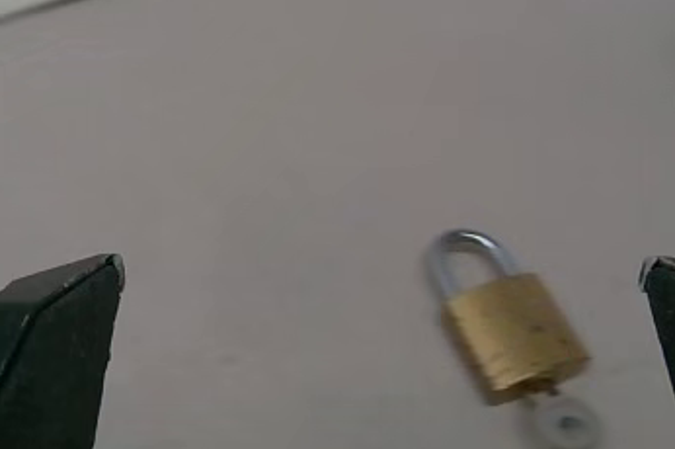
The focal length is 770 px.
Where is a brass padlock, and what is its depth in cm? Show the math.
Pixel: (508, 328)
Edge pixels: (453, 231), (579, 448)
Size in pixels = sqrt((579 - 453)^2 + (448 - 231)^2) = 251 px
Real size ≈ 5.5 cm
Distance from the camera = focal length * real size / size in pixels = 770 * 5.5 / 251 = 16.9 cm
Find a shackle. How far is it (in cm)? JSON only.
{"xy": [457, 241], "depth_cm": 17.7}
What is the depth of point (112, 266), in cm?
10.0
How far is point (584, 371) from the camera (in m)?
0.158
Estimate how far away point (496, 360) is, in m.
0.152
